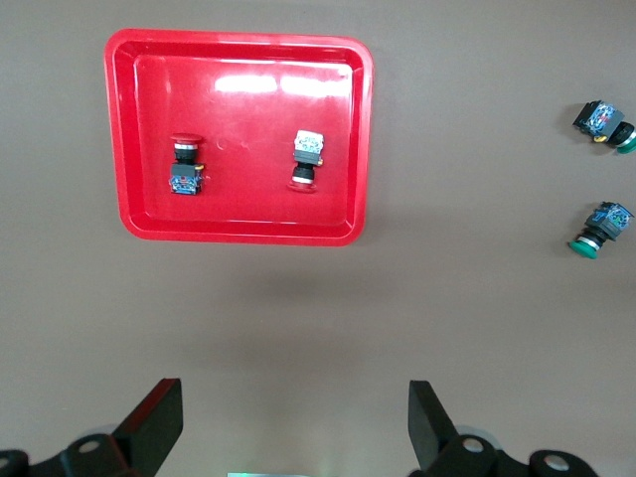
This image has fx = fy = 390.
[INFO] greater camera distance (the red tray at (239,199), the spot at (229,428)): The spot at (229,428)
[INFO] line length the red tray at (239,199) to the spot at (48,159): 27.0cm
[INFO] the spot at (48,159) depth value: 52.9cm
